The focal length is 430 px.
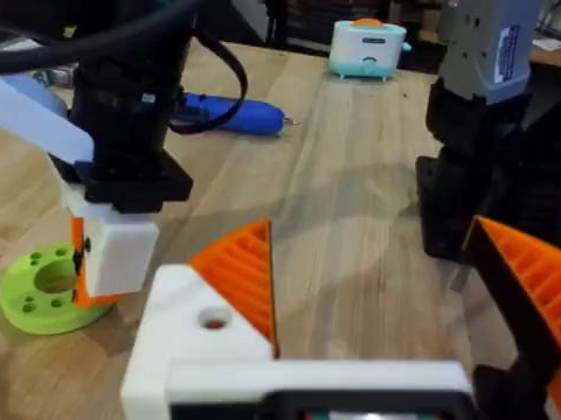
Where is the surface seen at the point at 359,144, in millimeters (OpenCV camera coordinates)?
(113, -95, 616)

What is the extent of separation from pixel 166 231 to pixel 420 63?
1.498m

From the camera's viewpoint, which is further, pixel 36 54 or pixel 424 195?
pixel 424 195

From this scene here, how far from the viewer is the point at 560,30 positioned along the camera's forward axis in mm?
1770

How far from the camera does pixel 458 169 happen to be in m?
0.445

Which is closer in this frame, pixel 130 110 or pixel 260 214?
pixel 130 110

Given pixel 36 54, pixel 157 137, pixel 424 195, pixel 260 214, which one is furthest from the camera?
pixel 424 195

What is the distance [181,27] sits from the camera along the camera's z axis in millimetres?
223

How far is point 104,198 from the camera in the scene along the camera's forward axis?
233mm

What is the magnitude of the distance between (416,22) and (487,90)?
1592 millimetres

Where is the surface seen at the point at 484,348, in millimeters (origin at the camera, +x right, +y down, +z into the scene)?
(166, 113, 349)

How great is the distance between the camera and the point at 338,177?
0.537 m

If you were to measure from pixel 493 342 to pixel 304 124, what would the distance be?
407 mm

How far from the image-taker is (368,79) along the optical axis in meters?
0.832

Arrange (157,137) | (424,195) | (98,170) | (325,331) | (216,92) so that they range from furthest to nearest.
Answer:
(216,92) > (424,195) > (325,331) > (157,137) > (98,170)

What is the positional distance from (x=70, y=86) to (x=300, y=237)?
18.65 inches

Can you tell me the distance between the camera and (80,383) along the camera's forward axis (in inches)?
11.34

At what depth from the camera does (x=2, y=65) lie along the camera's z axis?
0.143 meters

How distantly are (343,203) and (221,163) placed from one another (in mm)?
160

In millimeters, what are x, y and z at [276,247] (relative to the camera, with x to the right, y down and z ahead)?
(-4, 38, 420)

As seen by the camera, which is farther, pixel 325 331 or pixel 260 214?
pixel 260 214

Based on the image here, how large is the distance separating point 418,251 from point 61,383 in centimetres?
33.7

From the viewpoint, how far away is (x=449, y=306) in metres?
0.382
